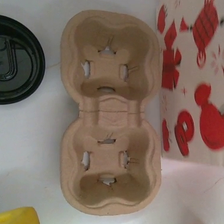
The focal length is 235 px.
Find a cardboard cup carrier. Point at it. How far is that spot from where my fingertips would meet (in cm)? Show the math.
Where the fingertips would meet: at (143, 218), depth ≈ 9.4 cm
Cardboard cup carrier: at (111, 114), depth ≈ 24.5 cm
Ahead = object depth − fingertip depth = 24.5 − 9.4 = 15.1 cm
Right of the fingertips ≈ -3.1 cm
Down from the fingertips ≈ -5.3 cm
Total distance = √(ahead² + right² + down²) = √(15.1² + (-3.1)² + (-5.3)²) = 16.3 cm
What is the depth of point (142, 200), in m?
0.252
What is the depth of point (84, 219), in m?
0.278
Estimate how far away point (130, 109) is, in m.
0.260
